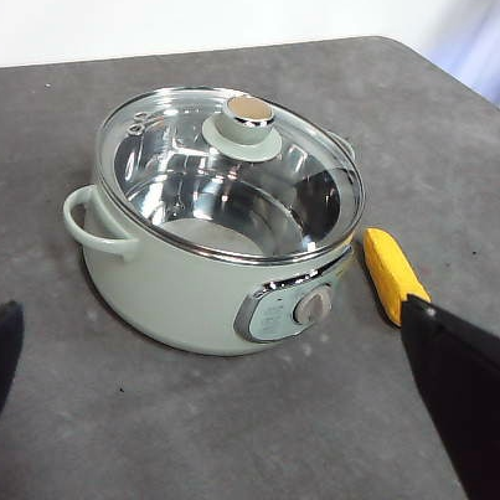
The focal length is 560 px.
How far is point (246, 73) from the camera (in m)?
0.920
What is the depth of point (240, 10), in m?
0.955
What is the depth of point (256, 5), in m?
0.968
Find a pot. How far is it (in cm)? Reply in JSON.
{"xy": [223, 202], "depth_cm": 59.2}
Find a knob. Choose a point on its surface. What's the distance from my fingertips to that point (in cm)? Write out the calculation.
Where the fingertips would meet: pixel (212, 317), depth: about 13.3 cm
Knob: pixel (312, 308), depth: about 45.1 cm
Ahead = object depth - fingertip depth = 45.1 - 13.3 = 31.8 cm
Right of the fingertips: about 8.0 cm
Down from the fingertips: about 5.7 cm
Total distance = sqrt(ahead^2 + right^2 + down^2) = sqrt(31.8^2 + 8.0^2 + 5.7^2) = 33.3 cm
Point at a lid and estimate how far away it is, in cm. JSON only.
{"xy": [273, 196], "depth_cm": 58.6}
